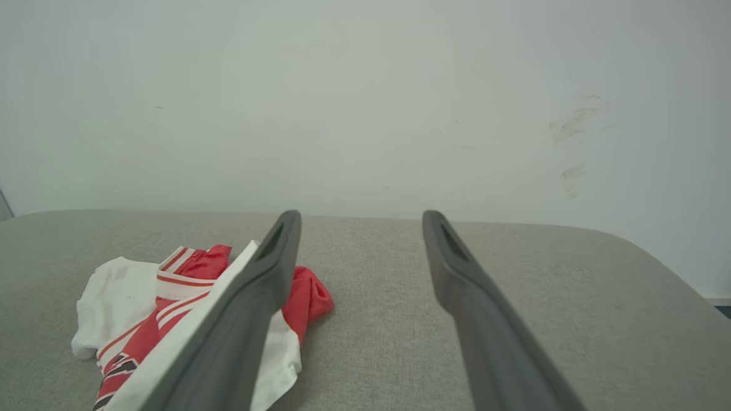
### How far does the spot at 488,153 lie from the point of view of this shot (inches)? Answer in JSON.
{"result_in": 24.1}

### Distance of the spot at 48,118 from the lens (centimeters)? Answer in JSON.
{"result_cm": 68.7}

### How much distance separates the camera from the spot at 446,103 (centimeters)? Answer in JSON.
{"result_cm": 58.4}

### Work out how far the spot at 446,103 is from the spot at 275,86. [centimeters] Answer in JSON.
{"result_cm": 33.7}

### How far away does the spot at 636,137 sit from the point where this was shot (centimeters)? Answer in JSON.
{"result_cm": 57.0}

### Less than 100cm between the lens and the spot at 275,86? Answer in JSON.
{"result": true}

